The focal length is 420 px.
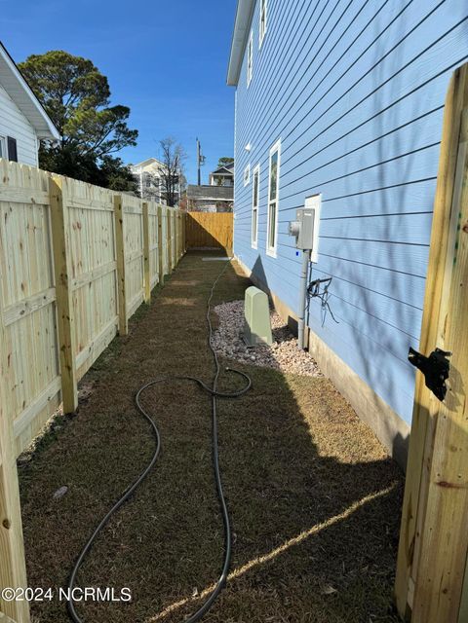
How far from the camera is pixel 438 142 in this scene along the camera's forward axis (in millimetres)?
2131

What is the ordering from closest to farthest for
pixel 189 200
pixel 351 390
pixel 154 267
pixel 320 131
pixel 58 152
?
pixel 351 390 → pixel 320 131 → pixel 154 267 → pixel 58 152 → pixel 189 200

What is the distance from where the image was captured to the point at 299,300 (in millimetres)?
4781

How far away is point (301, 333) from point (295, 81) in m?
3.23

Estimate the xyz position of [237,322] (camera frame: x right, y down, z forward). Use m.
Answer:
(0.05, 0.16, 6.25)

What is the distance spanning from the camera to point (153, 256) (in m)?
8.96

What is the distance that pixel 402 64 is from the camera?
8.33ft

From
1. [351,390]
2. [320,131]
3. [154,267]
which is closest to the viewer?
[351,390]

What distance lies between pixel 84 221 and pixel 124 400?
167 cm

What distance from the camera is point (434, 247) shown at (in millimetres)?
1384

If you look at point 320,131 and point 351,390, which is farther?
point 320,131

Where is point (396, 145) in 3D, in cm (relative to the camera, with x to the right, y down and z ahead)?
(100, -102, 261)

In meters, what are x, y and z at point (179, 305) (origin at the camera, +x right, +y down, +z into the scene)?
(-0.97, -0.11, 7.61)

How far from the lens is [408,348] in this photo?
2445 millimetres

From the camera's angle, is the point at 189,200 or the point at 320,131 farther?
the point at 189,200

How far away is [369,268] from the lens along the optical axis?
3.06 metres

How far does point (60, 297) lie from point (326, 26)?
349cm

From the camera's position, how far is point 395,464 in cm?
256

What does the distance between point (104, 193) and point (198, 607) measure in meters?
4.08

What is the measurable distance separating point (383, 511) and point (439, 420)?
1090mm

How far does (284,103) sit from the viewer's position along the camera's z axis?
6.20 meters

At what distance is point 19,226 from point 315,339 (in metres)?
3.01
